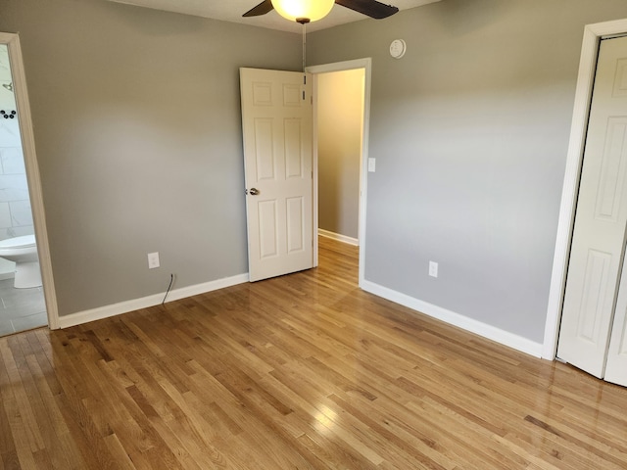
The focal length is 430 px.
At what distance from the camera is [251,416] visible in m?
2.21

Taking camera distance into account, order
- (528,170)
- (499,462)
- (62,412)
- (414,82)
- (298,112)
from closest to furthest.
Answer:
1. (499,462)
2. (62,412)
3. (528,170)
4. (414,82)
5. (298,112)

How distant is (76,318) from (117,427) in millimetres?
1422

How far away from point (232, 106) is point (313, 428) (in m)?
2.75

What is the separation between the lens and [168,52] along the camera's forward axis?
332cm

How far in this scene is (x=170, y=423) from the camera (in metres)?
2.16

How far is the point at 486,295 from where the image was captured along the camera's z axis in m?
3.03

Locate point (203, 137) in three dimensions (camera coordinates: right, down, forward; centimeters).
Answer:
(-94, -83, 363)

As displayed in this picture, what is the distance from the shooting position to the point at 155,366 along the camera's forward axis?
8.82ft

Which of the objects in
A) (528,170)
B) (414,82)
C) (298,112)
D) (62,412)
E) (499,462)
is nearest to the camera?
(499,462)

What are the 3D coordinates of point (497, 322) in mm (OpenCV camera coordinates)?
(1288, 615, 2984)

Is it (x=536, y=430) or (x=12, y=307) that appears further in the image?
(x=12, y=307)

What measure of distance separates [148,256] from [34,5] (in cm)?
188

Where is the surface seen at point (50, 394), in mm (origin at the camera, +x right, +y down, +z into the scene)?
(-1480, 895, 2395)

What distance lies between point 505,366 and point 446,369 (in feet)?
1.24

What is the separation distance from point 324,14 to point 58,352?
2.67 m

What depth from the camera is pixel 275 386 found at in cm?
248

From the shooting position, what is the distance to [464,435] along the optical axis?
2072 mm

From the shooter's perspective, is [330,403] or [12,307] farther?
[12,307]

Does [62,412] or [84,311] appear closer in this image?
[62,412]

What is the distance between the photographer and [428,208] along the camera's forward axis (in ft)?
10.8

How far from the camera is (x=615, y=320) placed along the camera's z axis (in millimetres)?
2434

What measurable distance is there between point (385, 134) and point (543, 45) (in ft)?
4.23
